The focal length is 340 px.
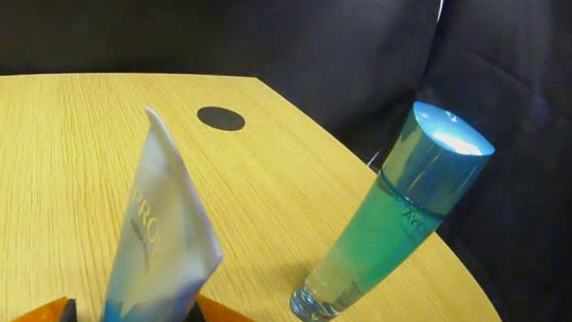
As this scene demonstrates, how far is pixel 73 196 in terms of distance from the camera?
0.182 meters

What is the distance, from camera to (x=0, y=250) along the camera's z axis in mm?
126

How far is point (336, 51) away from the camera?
1.726 ft

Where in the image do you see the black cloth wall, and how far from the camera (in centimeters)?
[54,0], 25.8 centimeters

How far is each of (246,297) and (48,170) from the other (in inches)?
6.67

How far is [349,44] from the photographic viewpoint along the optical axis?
53.3 centimetres

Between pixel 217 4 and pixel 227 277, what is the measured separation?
36.2 cm

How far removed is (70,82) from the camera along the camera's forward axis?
0.304 m

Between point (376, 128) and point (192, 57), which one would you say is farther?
point (376, 128)

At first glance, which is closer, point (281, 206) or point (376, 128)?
point (281, 206)

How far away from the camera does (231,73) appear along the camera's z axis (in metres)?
0.462

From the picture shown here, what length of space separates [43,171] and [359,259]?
0.697 feet

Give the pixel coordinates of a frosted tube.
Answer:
(157,253)

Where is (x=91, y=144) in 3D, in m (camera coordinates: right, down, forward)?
(-0.154, -0.016, 0.234)

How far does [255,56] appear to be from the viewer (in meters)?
0.464

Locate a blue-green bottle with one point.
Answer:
(392, 215)

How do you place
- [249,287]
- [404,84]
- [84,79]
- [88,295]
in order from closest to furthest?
[88,295] → [249,287] → [84,79] → [404,84]

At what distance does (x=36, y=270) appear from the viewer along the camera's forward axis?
13.0cm

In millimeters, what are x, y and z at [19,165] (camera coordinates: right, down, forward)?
(-187, 4, 182)

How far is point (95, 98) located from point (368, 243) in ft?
0.975
